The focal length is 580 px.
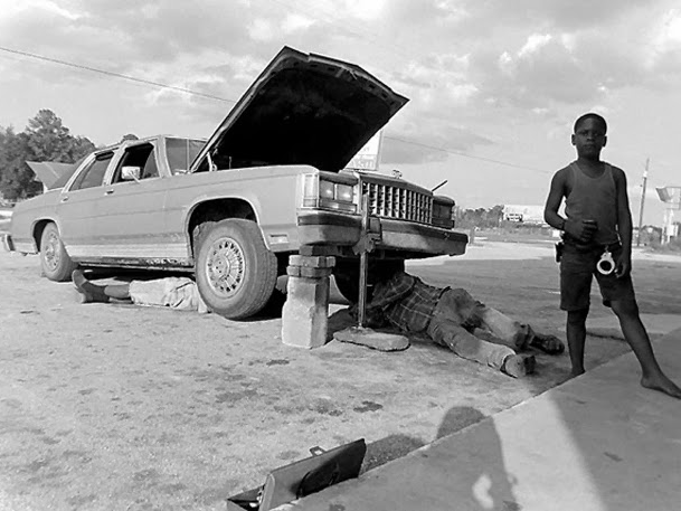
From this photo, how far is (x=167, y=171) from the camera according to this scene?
5768 mm

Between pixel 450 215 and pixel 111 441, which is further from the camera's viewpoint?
pixel 450 215

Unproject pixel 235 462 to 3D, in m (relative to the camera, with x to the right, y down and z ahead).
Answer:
(-0.42, 0.83, 2.33)

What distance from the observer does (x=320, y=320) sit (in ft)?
14.3

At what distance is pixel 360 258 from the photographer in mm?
4681

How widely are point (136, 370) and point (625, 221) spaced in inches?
124

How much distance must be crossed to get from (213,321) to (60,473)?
10.2 ft

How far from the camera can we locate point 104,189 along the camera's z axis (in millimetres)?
6490

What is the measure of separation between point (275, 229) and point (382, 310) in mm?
1259

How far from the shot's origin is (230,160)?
5.78 metres

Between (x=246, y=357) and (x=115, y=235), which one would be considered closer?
(x=246, y=357)

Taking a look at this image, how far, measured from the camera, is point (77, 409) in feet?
9.40

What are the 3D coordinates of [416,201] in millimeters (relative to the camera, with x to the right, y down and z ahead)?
(679, -479, 5115)

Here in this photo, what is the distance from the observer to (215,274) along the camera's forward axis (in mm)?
5010

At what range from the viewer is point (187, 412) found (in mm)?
2889

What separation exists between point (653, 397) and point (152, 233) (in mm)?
4518

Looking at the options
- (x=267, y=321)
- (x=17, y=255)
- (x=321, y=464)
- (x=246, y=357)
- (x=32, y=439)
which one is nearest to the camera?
(x=321, y=464)

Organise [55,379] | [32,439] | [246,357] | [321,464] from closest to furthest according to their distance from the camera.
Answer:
[321,464], [32,439], [55,379], [246,357]

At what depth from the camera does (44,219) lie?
7.73m

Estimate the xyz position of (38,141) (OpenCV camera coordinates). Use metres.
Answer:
(-33.10, -12.51, 64.12)

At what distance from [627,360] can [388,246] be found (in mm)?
1918

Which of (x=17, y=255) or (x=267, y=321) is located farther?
(x=17, y=255)

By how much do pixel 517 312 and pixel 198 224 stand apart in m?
3.84
